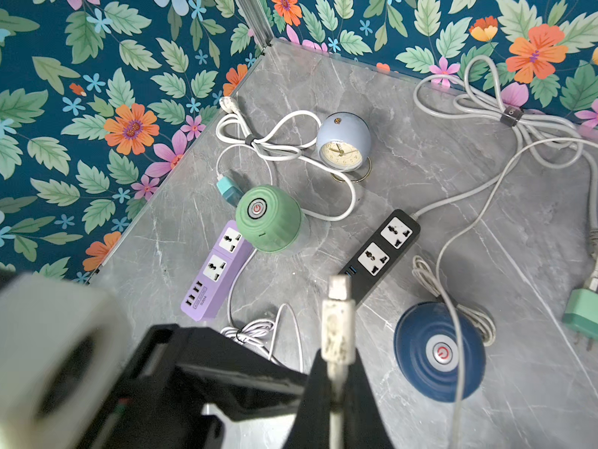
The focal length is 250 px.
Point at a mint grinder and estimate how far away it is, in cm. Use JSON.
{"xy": [268, 217], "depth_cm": 33.5}
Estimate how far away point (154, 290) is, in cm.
47.2
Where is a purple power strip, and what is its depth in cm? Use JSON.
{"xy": [213, 268], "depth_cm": 42.3}
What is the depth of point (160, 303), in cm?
45.9
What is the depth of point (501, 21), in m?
0.346
